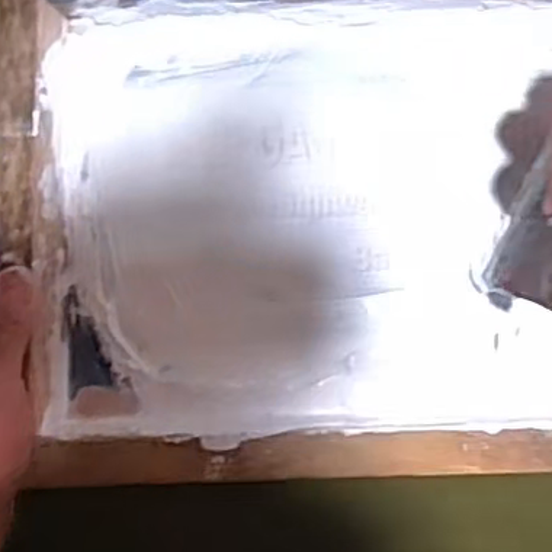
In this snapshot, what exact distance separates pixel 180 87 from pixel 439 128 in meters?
0.147

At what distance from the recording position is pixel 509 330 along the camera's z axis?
17.80 inches

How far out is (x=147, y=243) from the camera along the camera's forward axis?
0.475 metres

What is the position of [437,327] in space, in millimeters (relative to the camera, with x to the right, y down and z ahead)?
(89, 28, 461)

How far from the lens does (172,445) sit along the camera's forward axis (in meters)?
0.438

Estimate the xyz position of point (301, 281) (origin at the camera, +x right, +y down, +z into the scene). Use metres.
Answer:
(0.015, 0.002, 0.469)

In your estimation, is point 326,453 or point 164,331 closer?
point 326,453

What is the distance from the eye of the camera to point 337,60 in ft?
1.562

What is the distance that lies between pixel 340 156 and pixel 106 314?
0.154 meters

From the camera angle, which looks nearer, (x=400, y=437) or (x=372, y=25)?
(x=400, y=437)

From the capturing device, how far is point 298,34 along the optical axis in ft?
1.566

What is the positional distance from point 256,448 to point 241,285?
3.47 inches

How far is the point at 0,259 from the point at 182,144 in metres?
0.109

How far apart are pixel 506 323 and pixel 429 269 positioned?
5.1 centimetres

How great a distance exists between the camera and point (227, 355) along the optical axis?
472mm

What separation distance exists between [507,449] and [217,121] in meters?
0.233

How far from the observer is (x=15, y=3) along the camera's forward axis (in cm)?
44.6

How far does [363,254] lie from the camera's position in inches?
18.42

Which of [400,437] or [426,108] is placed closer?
[400,437]

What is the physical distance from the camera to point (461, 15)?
476 mm

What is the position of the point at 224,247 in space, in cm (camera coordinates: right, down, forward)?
(-2.7, -1.7, 47.1)
